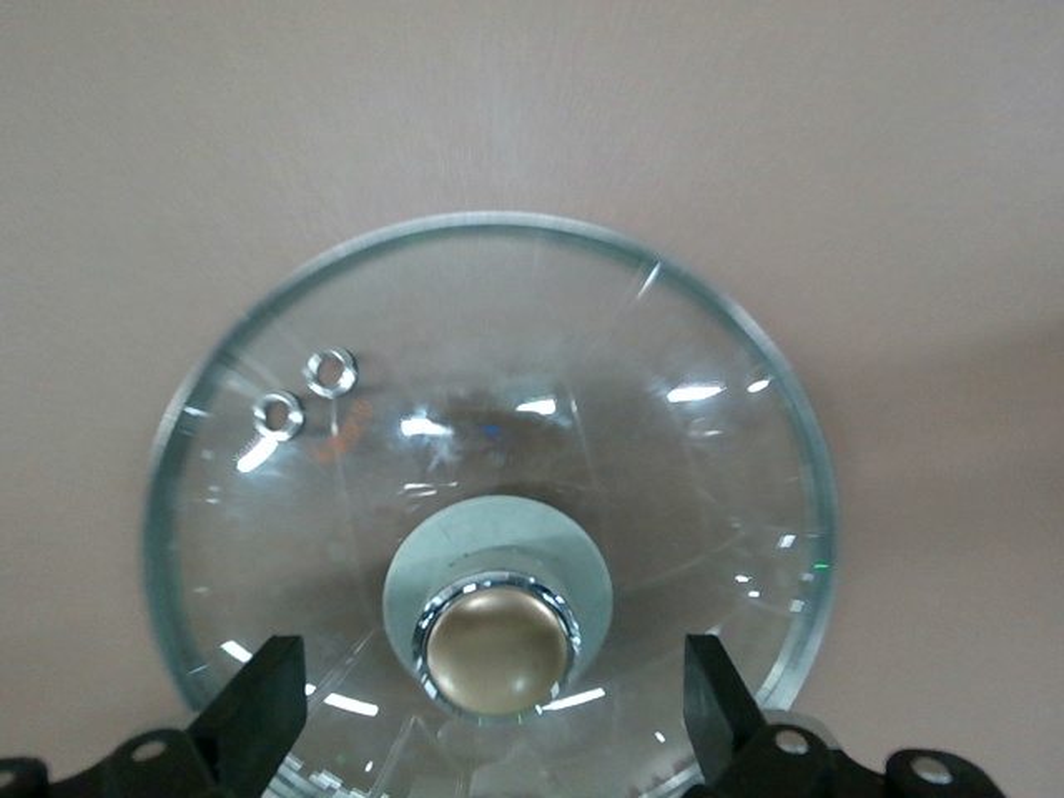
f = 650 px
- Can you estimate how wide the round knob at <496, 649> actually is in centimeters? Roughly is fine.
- 4 centimetres
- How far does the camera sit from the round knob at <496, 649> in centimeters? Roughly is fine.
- 17 centimetres
